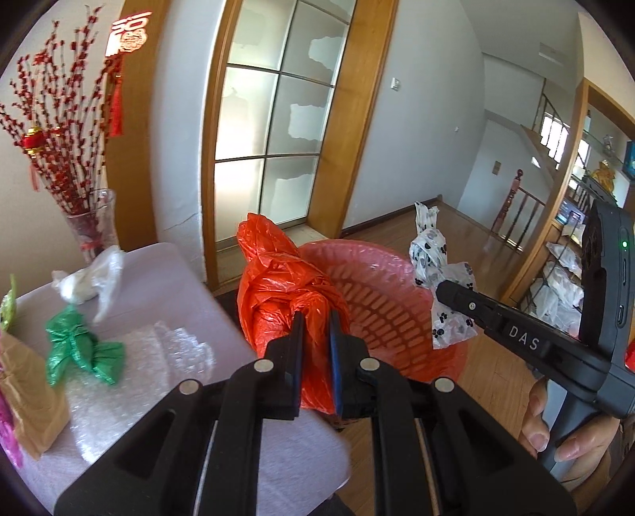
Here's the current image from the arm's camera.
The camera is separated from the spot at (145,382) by 0.164 m.
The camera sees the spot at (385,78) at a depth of 1.194 m.
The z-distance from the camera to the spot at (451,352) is 0.266 m.
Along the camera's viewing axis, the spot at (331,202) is 1.682 m out.
